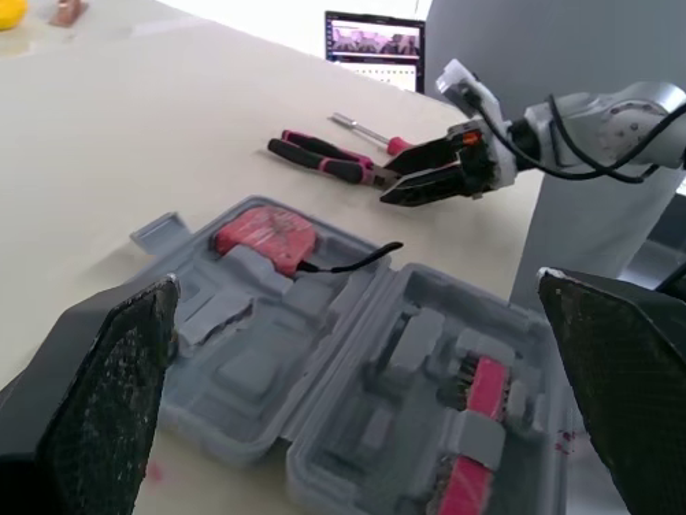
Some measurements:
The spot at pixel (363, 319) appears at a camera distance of 12.3 inches.
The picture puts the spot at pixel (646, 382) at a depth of 3.0 inches.
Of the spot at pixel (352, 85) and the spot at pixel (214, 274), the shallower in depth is the spot at pixel (214, 274).
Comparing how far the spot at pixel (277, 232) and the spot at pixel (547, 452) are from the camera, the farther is the spot at pixel (277, 232).
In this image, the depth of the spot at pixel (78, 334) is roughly 2.7 inches.
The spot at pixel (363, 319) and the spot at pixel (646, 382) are 9.5 inches apart.
